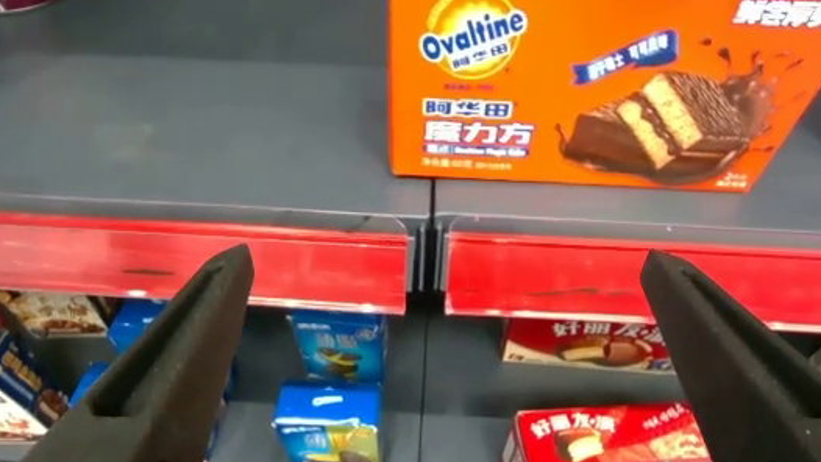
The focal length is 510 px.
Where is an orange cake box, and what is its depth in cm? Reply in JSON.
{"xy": [646, 92], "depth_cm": 21.0}
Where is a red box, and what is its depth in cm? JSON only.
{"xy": [612, 451], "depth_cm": 46.8}
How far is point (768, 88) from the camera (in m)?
0.20
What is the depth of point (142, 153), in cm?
26.7
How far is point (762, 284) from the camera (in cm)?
23.2
